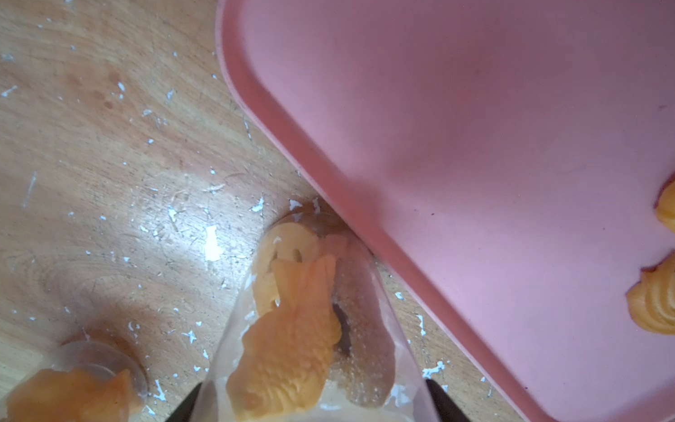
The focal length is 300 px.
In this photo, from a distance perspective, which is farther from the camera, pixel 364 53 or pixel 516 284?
pixel 516 284

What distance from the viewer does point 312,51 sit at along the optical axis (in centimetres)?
13.0

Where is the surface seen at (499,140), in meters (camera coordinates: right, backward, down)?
(0.073, -0.144, -0.029)

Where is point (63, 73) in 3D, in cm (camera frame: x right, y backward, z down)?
(-12.2, -12.9, -5.7)

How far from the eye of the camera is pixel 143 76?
131 millimetres

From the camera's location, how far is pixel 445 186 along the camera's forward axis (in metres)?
0.15

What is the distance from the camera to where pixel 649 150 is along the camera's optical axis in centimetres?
14.8

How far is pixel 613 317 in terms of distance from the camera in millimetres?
175

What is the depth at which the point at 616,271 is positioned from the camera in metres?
0.17

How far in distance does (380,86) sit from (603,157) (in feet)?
0.35

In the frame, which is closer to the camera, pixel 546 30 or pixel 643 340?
pixel 546 30

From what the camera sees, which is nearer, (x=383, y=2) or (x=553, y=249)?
(x=383, y=2)

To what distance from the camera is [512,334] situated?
0.575 feet

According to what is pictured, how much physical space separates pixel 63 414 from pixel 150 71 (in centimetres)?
15.6

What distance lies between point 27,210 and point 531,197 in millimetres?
252

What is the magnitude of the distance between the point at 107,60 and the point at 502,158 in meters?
0.18

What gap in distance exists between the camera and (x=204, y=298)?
164 mm

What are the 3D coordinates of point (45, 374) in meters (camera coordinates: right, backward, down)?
(-0.154, -0.146, 0.081)

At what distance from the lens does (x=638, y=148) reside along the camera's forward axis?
0.15 m

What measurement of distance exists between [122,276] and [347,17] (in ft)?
0.54

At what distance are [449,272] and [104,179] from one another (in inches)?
7.10
